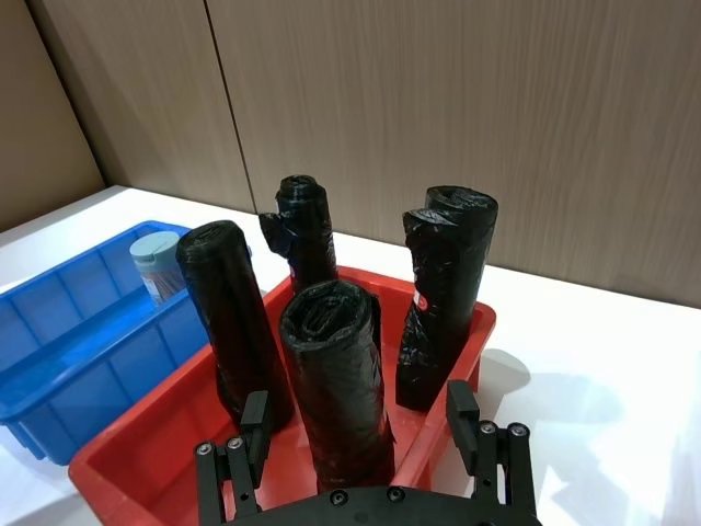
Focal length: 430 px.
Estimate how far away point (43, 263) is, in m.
0.61
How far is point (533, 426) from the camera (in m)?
0.32
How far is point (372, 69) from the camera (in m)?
0.45
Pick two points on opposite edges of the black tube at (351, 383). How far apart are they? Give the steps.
True span ≈ 4.2 cm
Edge pixels: (293, 389), (383, 380)
Span in the image = sqrt((383 - 293)^2 + (389 - 380)^2) = 90 px
